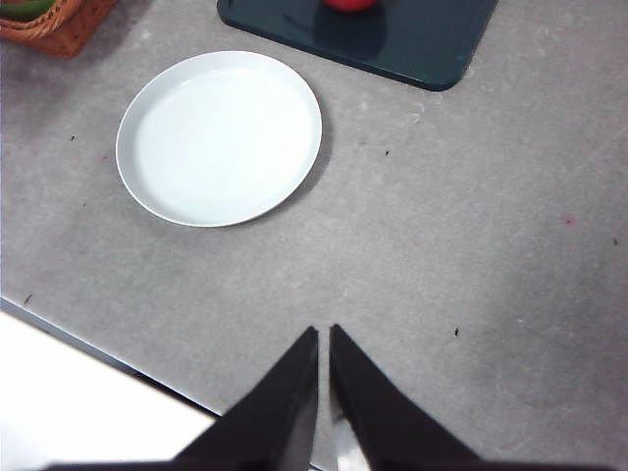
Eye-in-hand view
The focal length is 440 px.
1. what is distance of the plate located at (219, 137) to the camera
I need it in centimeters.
41.2 cm
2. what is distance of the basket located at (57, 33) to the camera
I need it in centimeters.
42.7 cm
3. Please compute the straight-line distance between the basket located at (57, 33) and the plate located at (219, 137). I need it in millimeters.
191 mm
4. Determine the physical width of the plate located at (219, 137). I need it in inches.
7.2 in
